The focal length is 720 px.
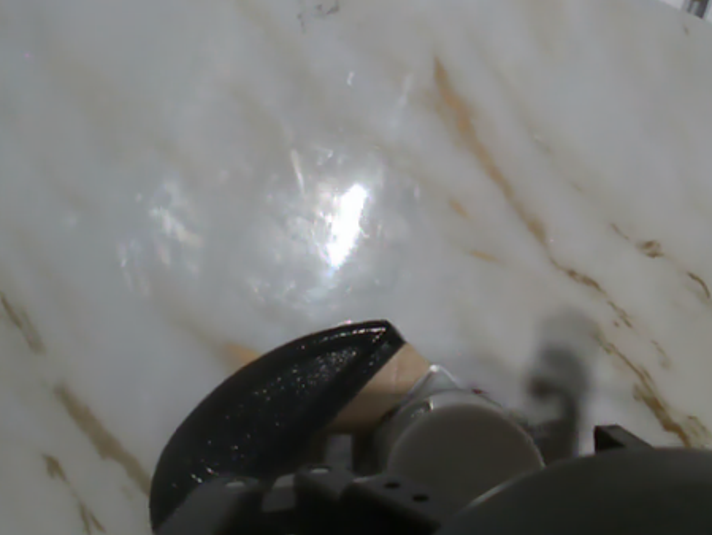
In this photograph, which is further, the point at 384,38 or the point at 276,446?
the point at 384,38

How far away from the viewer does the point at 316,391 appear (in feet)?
1.00

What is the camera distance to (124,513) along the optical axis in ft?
1.02

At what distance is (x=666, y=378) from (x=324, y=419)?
0.16 m

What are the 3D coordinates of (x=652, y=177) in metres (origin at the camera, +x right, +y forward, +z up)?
(0.135, 0.330, 0.041)

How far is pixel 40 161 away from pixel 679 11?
0.969 feet

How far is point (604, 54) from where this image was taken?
330 millimetres

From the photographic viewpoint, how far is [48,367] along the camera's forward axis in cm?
31.2

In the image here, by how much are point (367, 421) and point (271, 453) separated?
4.3 centimetres

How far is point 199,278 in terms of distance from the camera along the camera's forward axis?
1.039 feet

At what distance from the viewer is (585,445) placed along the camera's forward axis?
0.33m

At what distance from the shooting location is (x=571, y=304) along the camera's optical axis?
1.069 ft

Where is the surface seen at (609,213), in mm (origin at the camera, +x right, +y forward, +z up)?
(115, 328, 24)

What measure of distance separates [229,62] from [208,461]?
0.17m

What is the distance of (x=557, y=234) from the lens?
1.070 feet

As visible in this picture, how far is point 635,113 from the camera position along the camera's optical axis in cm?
33.0

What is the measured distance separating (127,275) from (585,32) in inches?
9.19

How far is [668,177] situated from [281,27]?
0.616 feet

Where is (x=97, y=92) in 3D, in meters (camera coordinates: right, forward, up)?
(-0.114, 0.316, 0.077)
